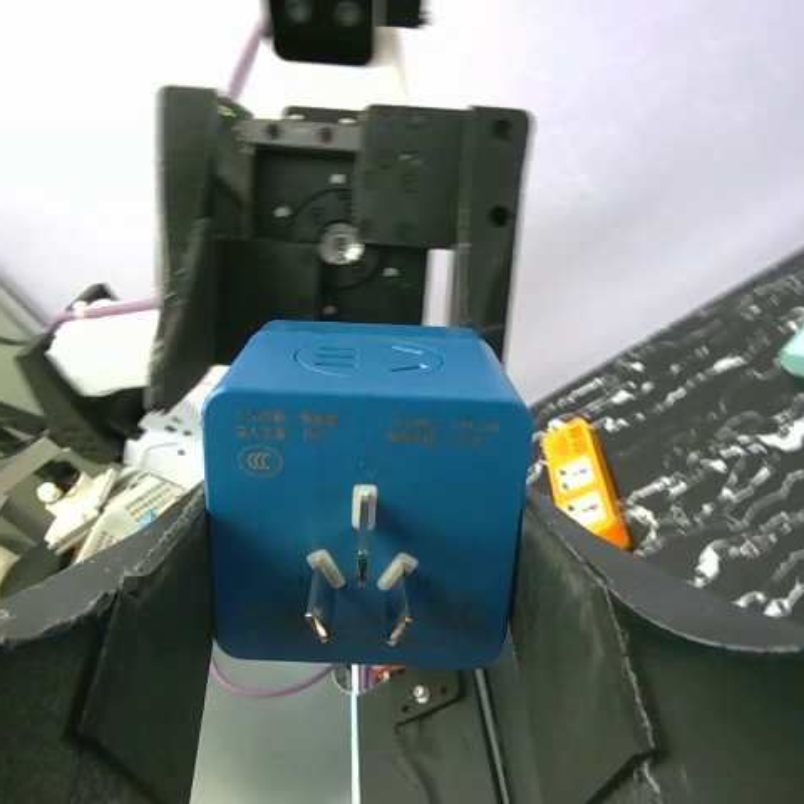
[request] Give your best guess for how wide the royal-blue plug is. Answer in centimeters. Digits only.
[reply] 5.9
[request] What is the distance between the camera and the royal-blue plug (centimeters)? Digits only.
[reply] 11.9
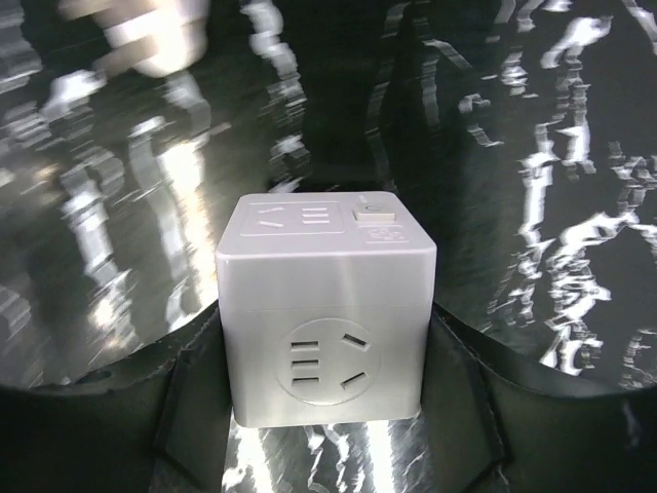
[request] Give your best guess for how wide the white cube adapter is. Answer in centimeters. Digits only.
[reply] 5.8
[request] What is the distance between the camera and the white cube adapter (centimeters)? Digits only.
[reply] 10.6
